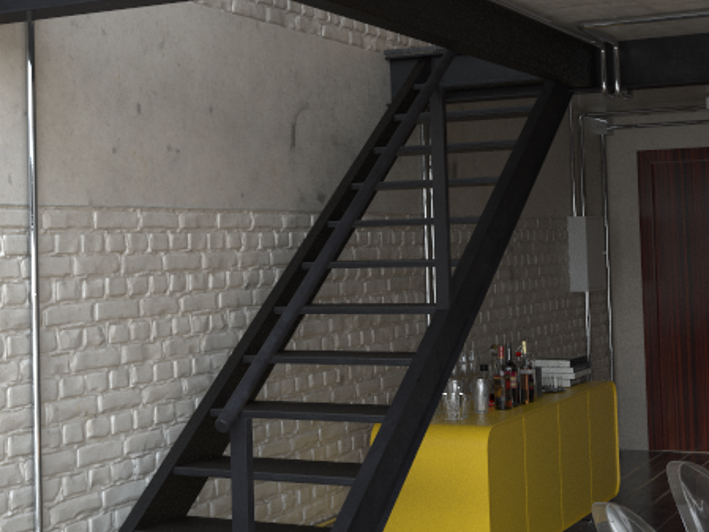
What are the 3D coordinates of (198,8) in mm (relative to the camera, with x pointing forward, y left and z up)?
(5247, 595, 980)

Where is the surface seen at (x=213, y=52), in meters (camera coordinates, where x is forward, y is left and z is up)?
(5.35, 0.54, 0.83)

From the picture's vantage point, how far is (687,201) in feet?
34.4

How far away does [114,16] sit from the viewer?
473cm

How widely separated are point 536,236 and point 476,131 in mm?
1228

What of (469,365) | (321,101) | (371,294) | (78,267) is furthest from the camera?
(469,365)

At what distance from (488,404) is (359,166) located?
150 cm

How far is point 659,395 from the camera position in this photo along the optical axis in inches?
416

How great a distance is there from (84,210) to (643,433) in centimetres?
690

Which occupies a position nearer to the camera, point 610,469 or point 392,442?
point 392,442

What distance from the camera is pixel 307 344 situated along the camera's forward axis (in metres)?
6.05

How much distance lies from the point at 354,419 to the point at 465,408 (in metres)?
1.93

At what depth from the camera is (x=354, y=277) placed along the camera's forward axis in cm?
650

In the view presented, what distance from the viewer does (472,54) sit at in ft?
17.0

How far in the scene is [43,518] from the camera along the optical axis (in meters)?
4.36

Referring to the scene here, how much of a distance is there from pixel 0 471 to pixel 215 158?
1.65 m

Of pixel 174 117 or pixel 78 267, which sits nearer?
pixel 78 267

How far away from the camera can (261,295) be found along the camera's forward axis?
224 inches

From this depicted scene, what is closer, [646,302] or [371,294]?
[371,294]

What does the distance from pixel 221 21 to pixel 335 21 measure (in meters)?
1.06

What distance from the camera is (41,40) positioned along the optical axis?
4.36m

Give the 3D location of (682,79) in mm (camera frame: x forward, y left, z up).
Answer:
(6341, -1467, 839)

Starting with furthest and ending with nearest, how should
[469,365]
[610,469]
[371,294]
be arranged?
[610,469] > [469,365] > [371,294]
